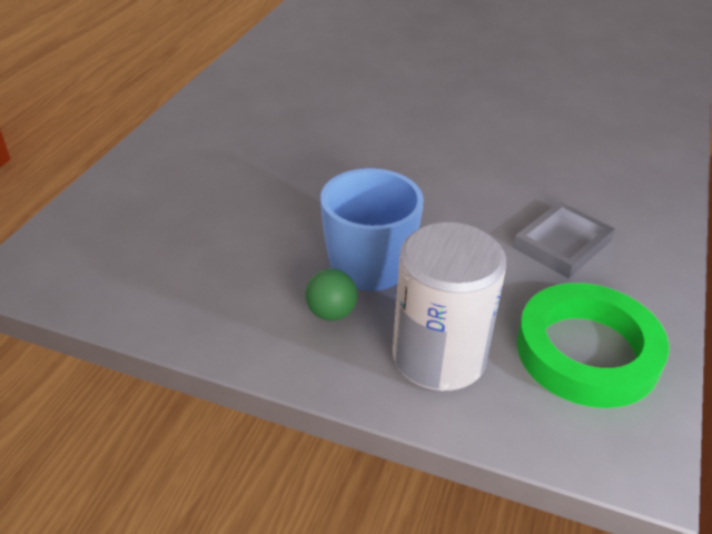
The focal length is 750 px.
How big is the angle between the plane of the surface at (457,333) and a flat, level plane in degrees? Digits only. 90
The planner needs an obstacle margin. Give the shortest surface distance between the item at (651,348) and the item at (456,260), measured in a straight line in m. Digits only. 0.027
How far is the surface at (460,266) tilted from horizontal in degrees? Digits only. 0
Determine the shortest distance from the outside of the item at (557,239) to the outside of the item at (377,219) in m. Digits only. 0.099
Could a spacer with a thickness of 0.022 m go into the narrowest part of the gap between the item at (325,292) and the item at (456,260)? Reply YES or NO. YES.
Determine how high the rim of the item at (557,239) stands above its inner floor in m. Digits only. 0.008
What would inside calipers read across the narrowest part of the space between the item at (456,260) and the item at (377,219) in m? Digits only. 0.044
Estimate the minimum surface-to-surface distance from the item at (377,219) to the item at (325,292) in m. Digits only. 0.011
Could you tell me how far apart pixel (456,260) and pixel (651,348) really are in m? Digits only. 0.180
